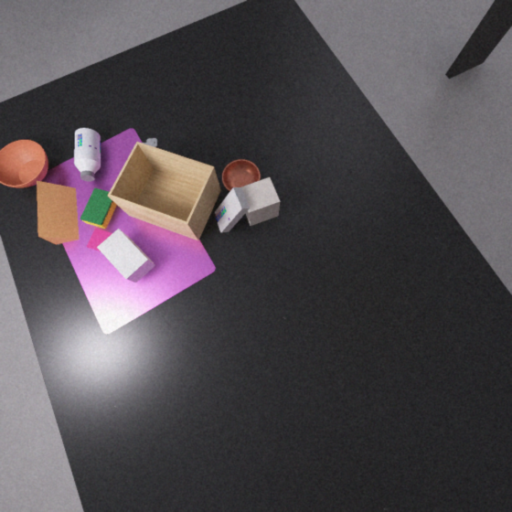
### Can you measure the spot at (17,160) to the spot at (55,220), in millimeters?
~226 mm.

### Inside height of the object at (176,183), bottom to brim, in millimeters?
~104 mm.

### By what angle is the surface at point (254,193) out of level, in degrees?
~0°.

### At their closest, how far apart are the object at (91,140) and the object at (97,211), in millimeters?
~28 mm.

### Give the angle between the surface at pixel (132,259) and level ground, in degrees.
~0°.

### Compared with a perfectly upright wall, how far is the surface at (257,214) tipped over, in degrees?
~1°.

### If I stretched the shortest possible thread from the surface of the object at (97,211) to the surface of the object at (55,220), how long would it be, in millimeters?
~20 mm.

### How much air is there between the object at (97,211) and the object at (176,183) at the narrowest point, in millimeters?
~39 mm.

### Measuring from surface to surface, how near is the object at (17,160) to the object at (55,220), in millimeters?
~22 mm.

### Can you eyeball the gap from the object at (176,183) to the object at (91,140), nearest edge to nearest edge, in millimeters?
~111 mm.

